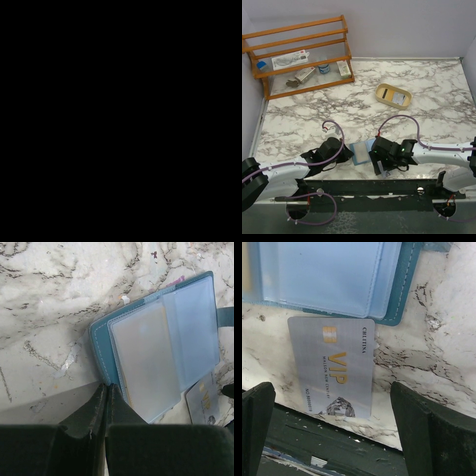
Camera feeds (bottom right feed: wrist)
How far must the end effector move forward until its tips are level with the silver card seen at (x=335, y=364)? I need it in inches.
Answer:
About 0.5 in, forward only.
